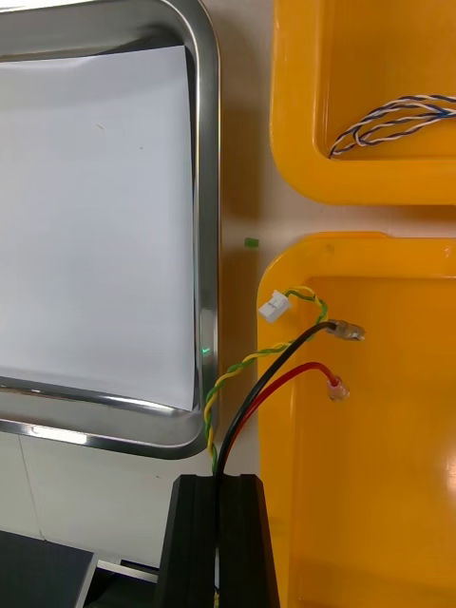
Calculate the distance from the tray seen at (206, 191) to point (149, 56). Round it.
3 in
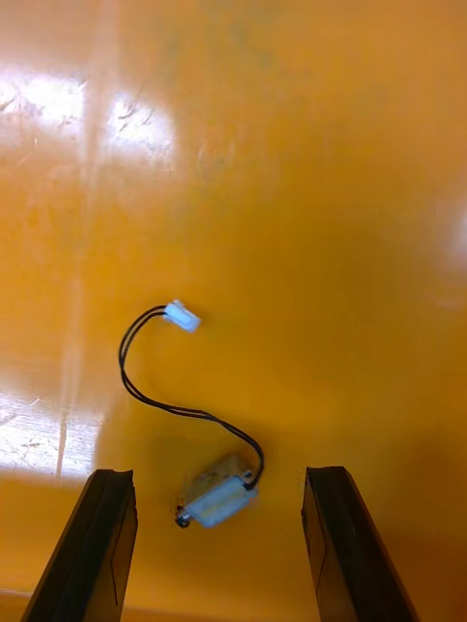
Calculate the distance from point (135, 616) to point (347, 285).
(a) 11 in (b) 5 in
b
